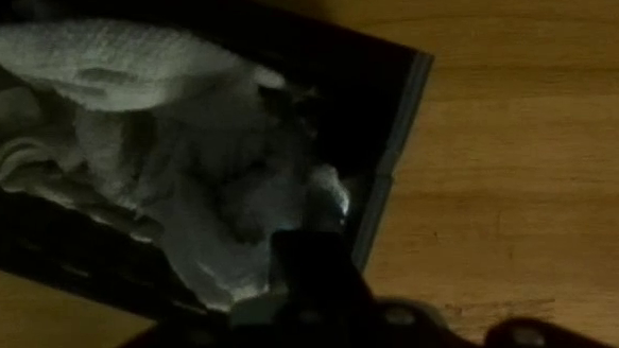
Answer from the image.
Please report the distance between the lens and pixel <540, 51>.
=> Close to 31.9 centimeters.
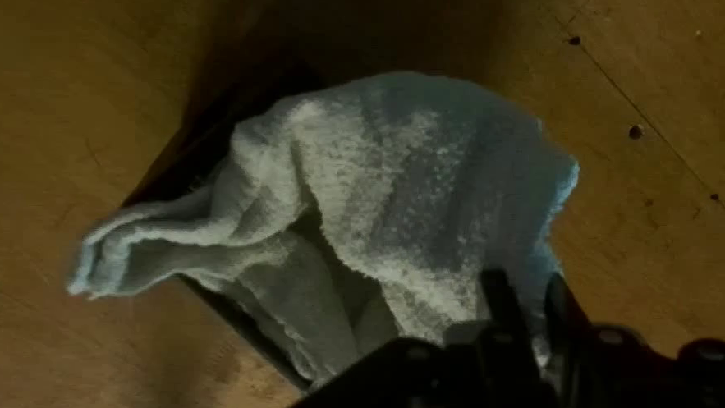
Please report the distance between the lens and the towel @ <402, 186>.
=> Close to 18.2 centimeters.
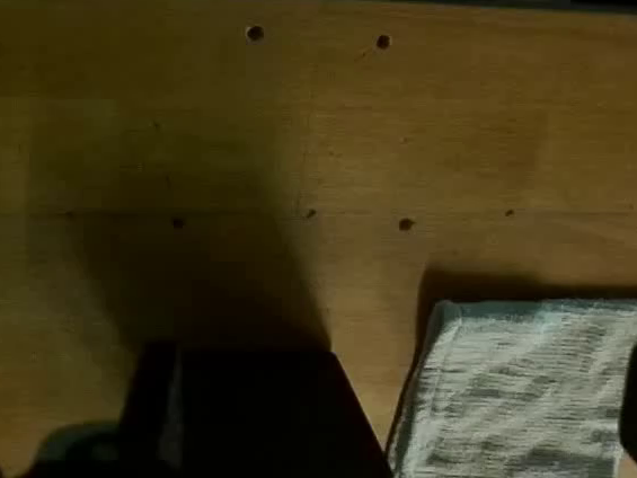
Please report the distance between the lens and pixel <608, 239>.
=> Close to 64.1 centimeters.
